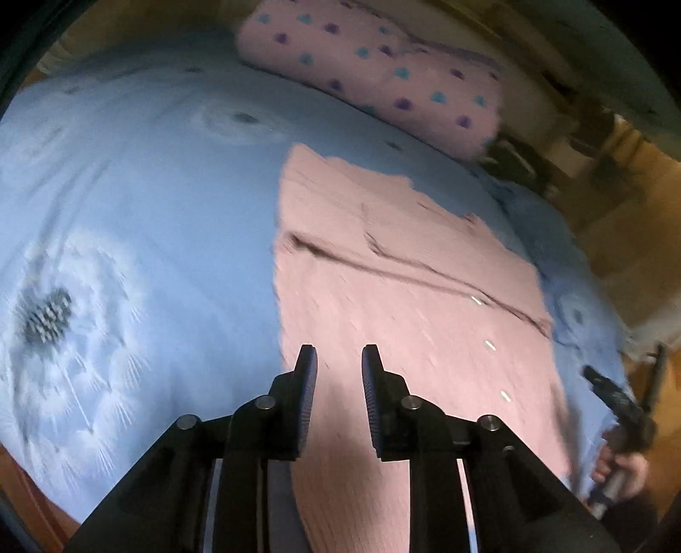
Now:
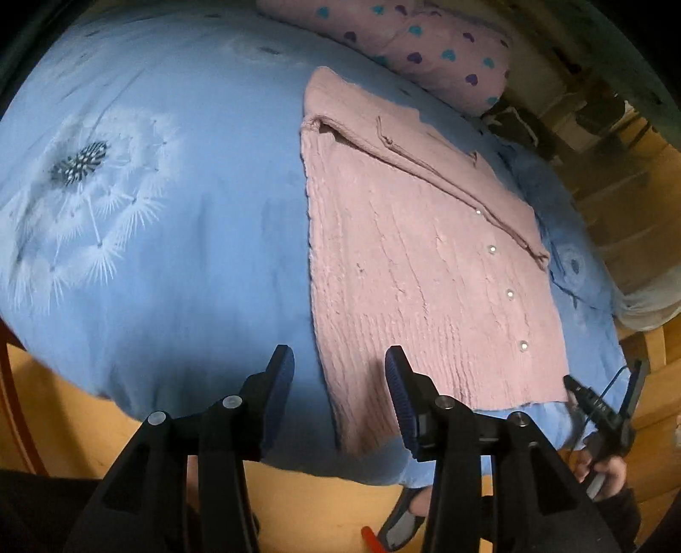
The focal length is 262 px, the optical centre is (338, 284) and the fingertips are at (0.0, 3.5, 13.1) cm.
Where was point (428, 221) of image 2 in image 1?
[417, 342]
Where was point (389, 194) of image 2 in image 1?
[374, 319]
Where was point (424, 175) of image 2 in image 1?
[415, 276]
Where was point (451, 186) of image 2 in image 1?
[445, 279]
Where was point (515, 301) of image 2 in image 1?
[511, 401]
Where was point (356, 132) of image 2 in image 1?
[336, 243]
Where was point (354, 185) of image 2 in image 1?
[333, 321]
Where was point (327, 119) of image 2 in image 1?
[302, 235]
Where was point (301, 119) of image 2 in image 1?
[274, 231]
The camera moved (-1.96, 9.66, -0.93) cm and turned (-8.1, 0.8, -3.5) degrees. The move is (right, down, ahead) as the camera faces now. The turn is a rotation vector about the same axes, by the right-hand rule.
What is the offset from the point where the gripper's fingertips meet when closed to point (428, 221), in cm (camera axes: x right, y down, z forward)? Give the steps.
In image 1: (417, 342)
Lens distortion: too large to triangulate
Depth by eye: about 24.3 cm
Right of the camera: about 8.9 cm
Down from the camera: about -6.2 cm
Offset = (right, down, depth) - fingertips = (8.9, -6.2, 24.3) - (0.0, 3.5, 13.1) = (8.9, -9.7, 11.2) cm
Between the fingers? no
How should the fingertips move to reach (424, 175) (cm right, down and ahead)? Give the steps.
In image 1: (415, 276)
Lens distortion: too large to triangulate
Depth by eye: about 27.6 cm
Right of the camera: about 10.1 cm
Down from the camera: about -12.7 cm
Offset = (right, down, depth) - fingertips = (10.1, -12.7, 27.6) - (0.0, 3.5, 13.1) = (10.1, -16.2, 14.5) cm
Between the fingers? no
